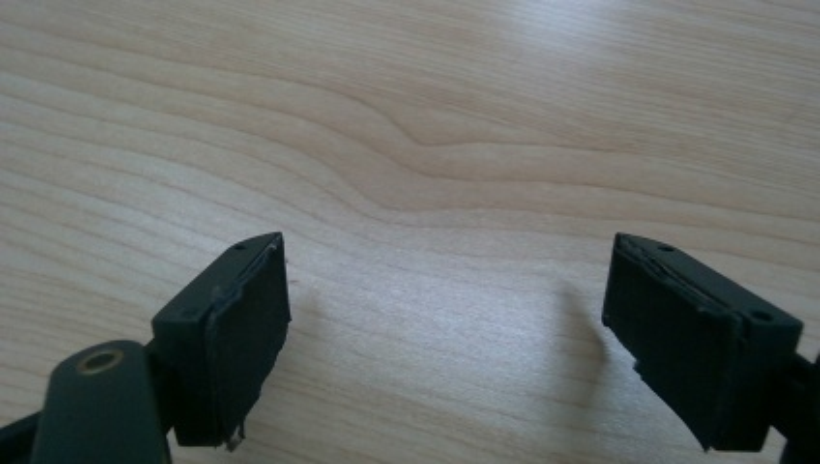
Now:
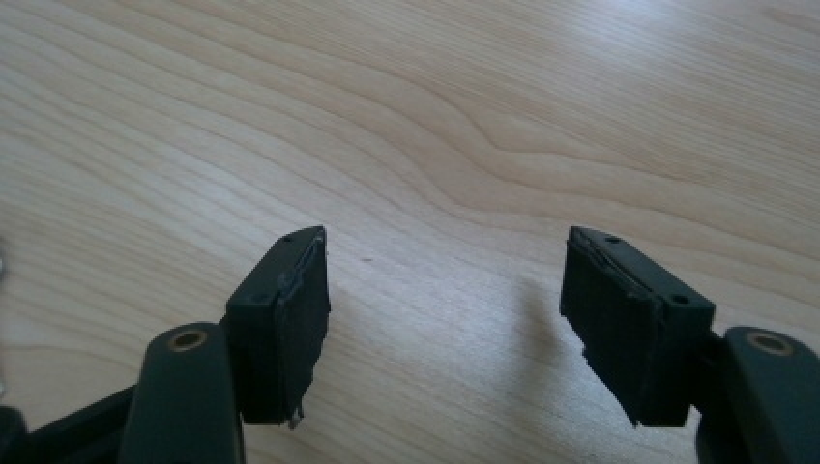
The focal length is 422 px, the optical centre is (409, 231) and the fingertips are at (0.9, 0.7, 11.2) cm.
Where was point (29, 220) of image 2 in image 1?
out of view
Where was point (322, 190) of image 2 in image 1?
[239, 214]
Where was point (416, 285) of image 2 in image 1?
[350, 300]
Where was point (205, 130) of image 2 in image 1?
[108, 168]
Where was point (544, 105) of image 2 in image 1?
[464, 94]
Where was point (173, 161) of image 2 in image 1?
[73, 206]
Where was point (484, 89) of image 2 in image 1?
[401, 87]
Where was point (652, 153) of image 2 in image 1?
[578, 128]
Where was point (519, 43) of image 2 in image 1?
[433, 36]
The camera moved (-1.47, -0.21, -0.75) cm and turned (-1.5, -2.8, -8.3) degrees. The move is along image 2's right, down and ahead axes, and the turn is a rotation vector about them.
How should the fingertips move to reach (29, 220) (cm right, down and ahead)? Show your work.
Match in image 1: out of view, so can't triangulate
Depth ≈ 12.8 cm
Right of the camera ≈ -11.7 cm
Down from the camera ≈ -0.3 cm
Offset = (right, down, depth) - fingertips = (-11.7, -0.3, 12.8) - (0.9, 0.7, 11.2) = (-12.6, -1.0, 1.6) cm
If I closed now, would that point be between the fingertips? no
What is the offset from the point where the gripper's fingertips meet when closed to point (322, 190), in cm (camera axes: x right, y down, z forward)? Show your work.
Match in image 1: (239, 214)
Lens distortion: small
With the camera's turn undone = (239, 214) rotated by (1.5, 2.8, 8.3) degrees = (267, 181)
Parallax in x = 267 - 322 = -55 px
Pixels from centre = 267 - 409 = -142 px
Depth = (focal length × move right - pixels from centre × move ahead) / parallax = (422 × (-1.47) - (-142) × (-0.75)) / (-55) = (-620.34 - 106.5) / (-55) = -726.84 / (-55) = 13.2 cm
Right of the camera = (x - centre x) × depth / focal length = (322 - 409) × 13.2 / 422 = -2.7 cm
Down from the camera = (y - centre y) × depth / focal length = (190 - 231) × 13.2 / 422 = -1.3 cm
Offset = (right, down, depth) - fingertips = (-2.7, -1.3, 13.2) - (0.9, 0.7, 11.2) = (-3.6, -2.0, 2.0) cm
If I closed now, would that point be between the fingertips? no
